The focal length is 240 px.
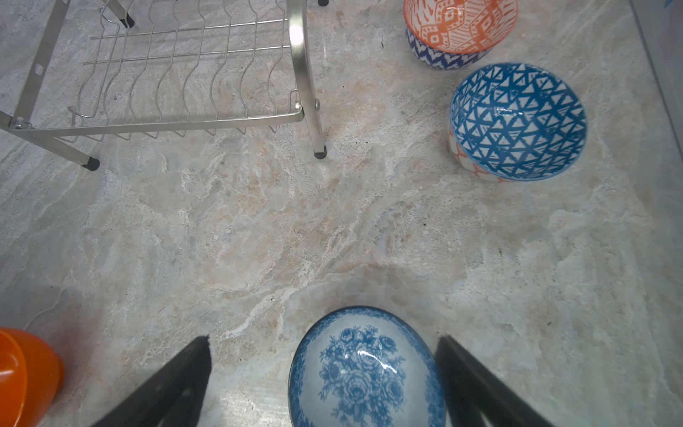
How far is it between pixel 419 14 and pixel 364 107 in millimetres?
126

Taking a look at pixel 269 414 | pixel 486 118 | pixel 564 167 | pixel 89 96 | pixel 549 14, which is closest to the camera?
pixel 564 167

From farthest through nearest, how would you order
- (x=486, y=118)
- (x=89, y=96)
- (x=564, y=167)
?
(x=89, y=96) > (x=486, y=118) > (x=564, y=167)

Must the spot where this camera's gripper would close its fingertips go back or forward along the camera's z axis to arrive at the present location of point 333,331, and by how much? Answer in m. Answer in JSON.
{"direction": "forward", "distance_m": 0.128}

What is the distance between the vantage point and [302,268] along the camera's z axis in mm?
263

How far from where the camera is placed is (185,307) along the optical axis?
0.266 metres

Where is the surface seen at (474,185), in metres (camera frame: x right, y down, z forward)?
(0.168, -0.030, 0.266)

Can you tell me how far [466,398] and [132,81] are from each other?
49.1 cm

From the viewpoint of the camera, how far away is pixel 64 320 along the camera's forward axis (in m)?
0.276

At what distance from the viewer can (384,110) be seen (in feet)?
0.982

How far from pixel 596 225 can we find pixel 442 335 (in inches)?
7.53

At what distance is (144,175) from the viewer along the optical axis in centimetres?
31.2

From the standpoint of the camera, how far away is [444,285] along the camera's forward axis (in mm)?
245

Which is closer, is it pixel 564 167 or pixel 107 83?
pixel 564 167

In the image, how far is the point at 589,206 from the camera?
249mm

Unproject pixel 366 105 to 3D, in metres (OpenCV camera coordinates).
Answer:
(0.054, -0.129, 0.304)

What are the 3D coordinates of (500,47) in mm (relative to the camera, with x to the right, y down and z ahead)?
(226, -198, 304)

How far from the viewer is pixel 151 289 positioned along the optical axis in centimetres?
27.5

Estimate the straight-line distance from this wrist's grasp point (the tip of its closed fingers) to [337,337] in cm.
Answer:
14.6

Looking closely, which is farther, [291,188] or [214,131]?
[214,131]

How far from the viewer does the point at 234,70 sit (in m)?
0.339

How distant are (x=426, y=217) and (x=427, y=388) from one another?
149 millimetres

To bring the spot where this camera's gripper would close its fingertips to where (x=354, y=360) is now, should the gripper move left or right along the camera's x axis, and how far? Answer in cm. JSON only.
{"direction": "right", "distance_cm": 3.1}

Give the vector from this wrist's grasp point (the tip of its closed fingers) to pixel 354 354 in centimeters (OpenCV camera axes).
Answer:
(3.1, 7.6, 13.4)

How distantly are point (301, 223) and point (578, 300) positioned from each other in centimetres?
28.3

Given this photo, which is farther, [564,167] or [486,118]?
[486,118]

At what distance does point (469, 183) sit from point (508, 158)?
45 mm
